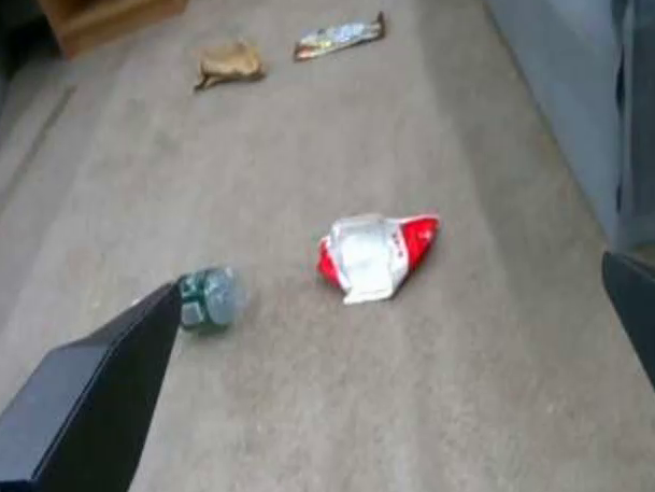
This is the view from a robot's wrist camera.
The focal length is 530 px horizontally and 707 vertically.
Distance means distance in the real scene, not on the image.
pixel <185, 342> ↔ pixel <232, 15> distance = 953 millimeters.
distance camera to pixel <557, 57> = 590 millimeters.
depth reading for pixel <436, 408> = 552 millimeters.
